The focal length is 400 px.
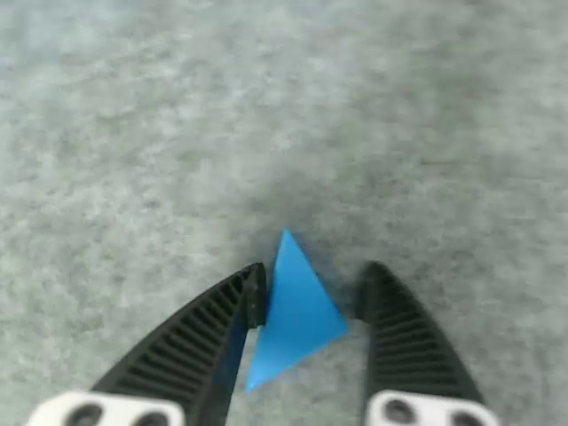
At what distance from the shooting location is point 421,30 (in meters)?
0.120

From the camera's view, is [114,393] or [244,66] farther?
[244,66]

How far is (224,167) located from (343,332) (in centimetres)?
6.1

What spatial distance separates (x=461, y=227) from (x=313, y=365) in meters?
0.061

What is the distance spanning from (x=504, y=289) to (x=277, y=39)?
0.102 meters

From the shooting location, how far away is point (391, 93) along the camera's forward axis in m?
0.121

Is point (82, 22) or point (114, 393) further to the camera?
point (82, 22)

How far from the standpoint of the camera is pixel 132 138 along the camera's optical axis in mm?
125

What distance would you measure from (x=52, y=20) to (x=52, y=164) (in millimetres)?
45

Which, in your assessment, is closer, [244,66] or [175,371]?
[175,371]

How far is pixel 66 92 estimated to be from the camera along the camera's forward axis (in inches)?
4.94

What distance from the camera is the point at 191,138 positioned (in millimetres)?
124

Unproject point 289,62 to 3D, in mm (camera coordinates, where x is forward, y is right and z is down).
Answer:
(122, -1, -46)

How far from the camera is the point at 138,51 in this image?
124mm

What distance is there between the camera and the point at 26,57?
12.6cm

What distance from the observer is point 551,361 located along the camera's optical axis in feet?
0.396

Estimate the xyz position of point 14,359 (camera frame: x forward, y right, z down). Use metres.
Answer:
(0.127, -0.089, 0.047)

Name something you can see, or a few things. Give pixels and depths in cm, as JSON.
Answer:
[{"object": "small blue triangle", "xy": [296, 311], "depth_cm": 11.5}]
